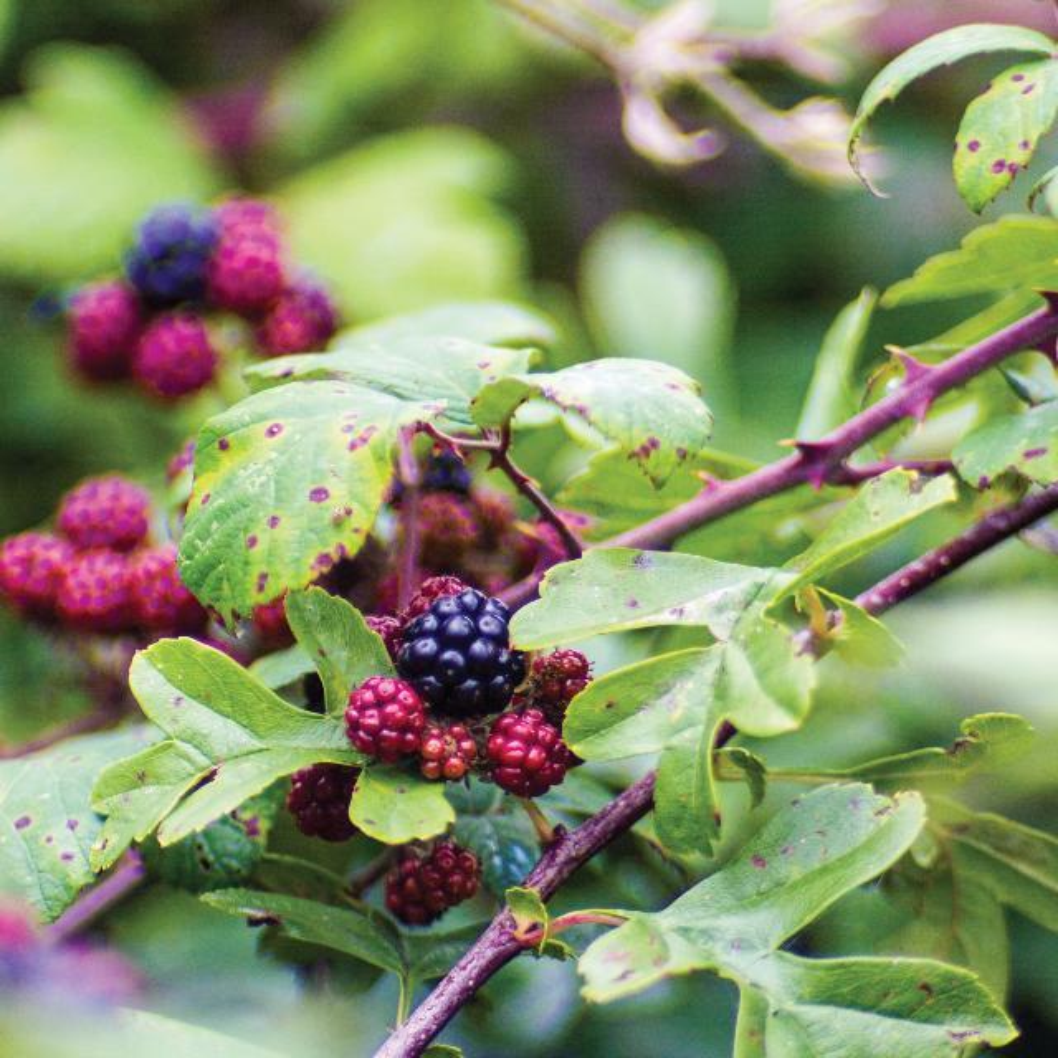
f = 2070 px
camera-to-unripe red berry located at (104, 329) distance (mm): 368
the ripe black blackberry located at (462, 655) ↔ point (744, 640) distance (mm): 33
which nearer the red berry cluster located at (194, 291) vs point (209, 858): point (209, 858)
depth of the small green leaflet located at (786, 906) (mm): 241
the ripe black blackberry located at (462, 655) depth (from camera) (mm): 245
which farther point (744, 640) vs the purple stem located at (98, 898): purple stem located at (98, 898)
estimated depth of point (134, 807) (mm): 247
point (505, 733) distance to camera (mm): 247
